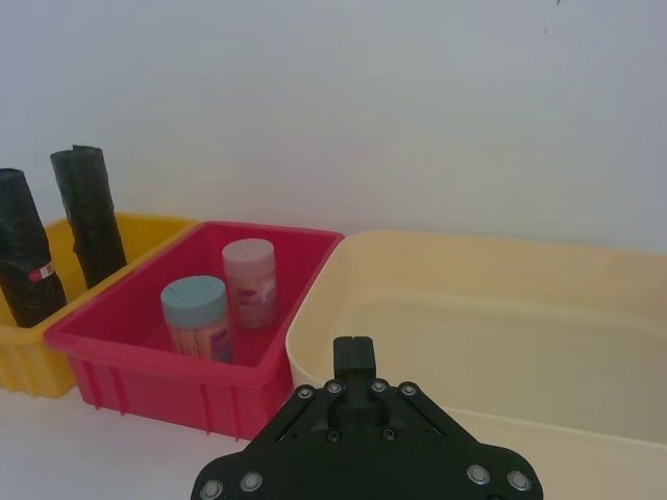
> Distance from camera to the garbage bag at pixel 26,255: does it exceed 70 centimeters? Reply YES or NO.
NO
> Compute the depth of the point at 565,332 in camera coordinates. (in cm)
41.0 centimeters
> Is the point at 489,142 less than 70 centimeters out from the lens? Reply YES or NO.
YES
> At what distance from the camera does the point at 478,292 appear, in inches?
17.8 inches
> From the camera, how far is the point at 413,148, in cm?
46.7 centimeters
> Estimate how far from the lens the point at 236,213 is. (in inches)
21.6 inches
